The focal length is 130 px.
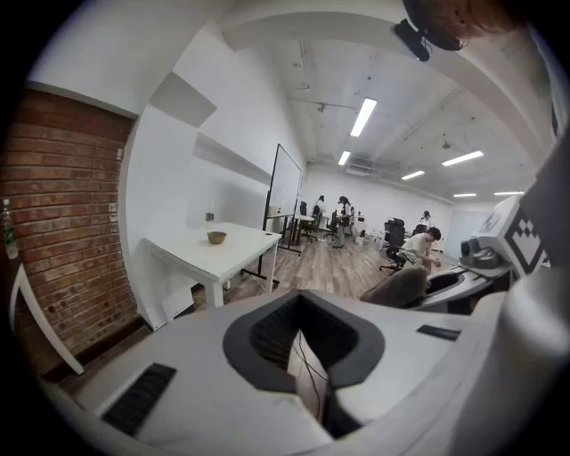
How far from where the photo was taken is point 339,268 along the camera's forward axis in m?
2.368

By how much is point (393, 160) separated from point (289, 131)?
13.427 ft

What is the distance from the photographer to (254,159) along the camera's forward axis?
1620 millimetres

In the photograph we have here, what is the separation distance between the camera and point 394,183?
4768 millimetres

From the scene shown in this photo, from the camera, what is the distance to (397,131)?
244.3cm

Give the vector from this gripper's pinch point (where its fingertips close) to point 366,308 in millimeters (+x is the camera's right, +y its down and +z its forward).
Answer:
(36, -3, -45)

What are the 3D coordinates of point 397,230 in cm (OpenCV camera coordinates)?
(217.1, 11.9, 231.1)

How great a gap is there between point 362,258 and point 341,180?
3479 millimetres

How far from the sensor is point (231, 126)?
3.439 feet

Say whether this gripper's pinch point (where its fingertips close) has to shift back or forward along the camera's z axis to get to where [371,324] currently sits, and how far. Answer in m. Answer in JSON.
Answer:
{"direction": "back", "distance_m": 0.060}

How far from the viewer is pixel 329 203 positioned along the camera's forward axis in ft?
17.246

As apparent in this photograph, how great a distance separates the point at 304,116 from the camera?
2.718 meters

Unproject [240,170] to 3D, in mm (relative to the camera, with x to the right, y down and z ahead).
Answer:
(-675, -710, 1622)

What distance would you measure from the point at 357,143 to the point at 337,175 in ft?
5.435

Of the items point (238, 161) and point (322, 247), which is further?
point (322, 247)

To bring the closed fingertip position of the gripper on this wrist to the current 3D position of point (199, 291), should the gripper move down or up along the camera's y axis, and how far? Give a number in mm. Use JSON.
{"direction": "down", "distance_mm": 652}

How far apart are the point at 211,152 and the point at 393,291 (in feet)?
4.988

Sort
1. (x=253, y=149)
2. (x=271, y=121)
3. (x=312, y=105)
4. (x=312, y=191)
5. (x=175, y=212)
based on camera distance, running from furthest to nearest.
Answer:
(x=312, y=191) > (x=312, y=105) > (x=271, y=121) > (x=253, y=149) > (x=175, y=212)

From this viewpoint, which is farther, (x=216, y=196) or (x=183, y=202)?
(x=216, y=196)

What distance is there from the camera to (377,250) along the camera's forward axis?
3903 mm

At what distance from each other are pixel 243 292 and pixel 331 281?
49.55 inches

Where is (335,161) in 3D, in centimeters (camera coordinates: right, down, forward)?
(183.8, -263.7, 515.0)

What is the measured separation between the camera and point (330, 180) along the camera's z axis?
528.3 centimetres

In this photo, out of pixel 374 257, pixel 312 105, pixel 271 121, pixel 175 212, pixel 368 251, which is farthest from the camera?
pixel 368 251

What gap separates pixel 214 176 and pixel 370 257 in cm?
374.6

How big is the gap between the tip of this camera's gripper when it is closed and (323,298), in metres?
0.027

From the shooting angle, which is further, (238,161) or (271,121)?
(271,121)
